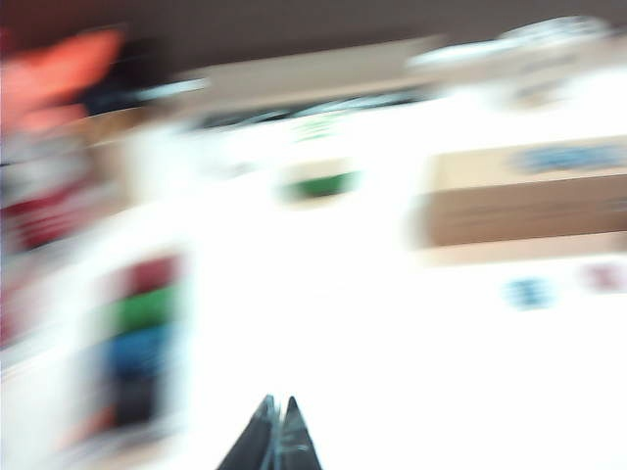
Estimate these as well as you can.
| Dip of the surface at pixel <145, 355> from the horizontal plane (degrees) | 26 |
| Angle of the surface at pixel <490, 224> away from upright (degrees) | 2 |
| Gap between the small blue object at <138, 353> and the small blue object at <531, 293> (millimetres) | 283 |
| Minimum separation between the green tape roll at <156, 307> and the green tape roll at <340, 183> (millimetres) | 185 |
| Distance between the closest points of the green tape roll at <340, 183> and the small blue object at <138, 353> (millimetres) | 222 |
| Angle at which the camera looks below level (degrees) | 42 |
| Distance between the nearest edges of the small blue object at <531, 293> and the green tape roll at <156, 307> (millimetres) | 285 |
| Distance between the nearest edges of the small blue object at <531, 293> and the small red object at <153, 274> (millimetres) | 293 |
